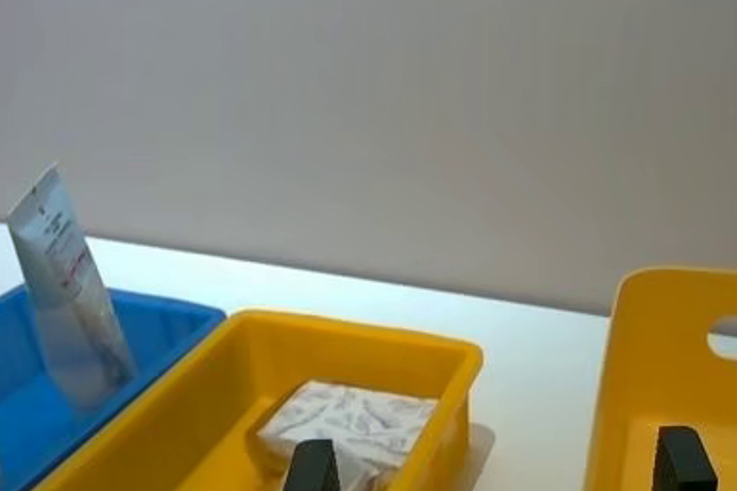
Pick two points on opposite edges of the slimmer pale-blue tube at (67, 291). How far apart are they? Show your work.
Physical span ≈ 4.3 cm
Opposite edges: (33, 305), (101, 279)
Apparent span = √((101 - 33)² + (305 - 279)²) = 73 px
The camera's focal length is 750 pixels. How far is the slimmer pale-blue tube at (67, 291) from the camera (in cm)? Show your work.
Depth = focal length × physical span / apparent span = 750 × 4.3 / 73 = 44.2 cm
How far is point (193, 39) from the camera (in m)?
0.60
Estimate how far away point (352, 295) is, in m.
0.66
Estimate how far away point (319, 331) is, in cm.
48.5
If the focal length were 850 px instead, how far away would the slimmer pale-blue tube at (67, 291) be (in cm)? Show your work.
Depth = focal length × physical span / apparent span = 850 × 4.3 / 73 = 50.1 cm
